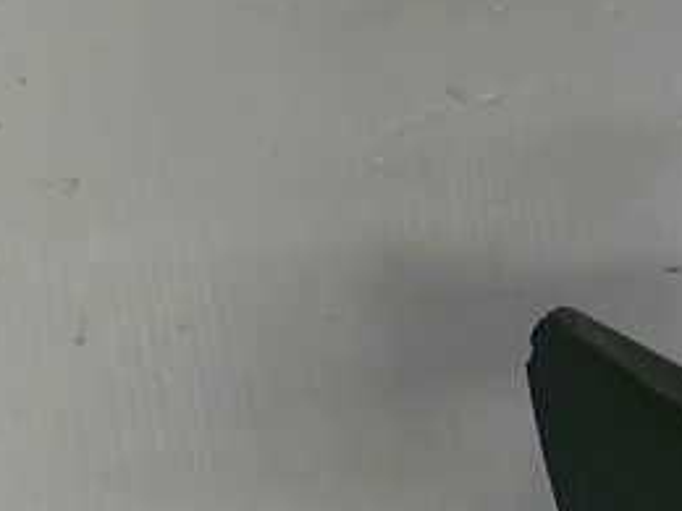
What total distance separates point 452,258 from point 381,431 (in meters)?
0.053

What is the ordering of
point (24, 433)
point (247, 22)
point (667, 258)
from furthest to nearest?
point (24, 433), point (247, 22), point (667, 258)

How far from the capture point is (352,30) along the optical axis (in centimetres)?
29.8

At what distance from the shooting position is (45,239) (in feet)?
1.069

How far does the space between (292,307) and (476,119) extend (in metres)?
0.076

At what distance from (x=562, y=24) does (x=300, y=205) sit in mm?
89

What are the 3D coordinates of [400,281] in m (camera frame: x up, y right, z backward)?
(-0.007, 0.016, -0.295)

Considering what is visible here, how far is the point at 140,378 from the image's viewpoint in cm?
31.7

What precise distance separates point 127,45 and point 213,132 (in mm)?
42

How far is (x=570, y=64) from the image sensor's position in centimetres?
28.3

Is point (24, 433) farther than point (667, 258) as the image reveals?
Yes

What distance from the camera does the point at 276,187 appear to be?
30.5cm

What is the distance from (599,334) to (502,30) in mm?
169

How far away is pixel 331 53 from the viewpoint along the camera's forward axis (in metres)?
0.300

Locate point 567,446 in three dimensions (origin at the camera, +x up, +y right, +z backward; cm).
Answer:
(-2.5, 2.9, -13.9)

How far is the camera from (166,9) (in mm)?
314

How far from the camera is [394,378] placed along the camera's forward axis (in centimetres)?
29.6

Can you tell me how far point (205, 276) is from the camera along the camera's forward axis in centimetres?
31.1

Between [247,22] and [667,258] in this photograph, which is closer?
[667,258]

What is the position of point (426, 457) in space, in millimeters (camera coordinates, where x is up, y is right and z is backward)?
(-56, 23, -294)

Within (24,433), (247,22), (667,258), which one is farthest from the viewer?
(24,433)

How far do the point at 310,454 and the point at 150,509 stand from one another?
0.056 m

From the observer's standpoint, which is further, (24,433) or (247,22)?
(24,433)
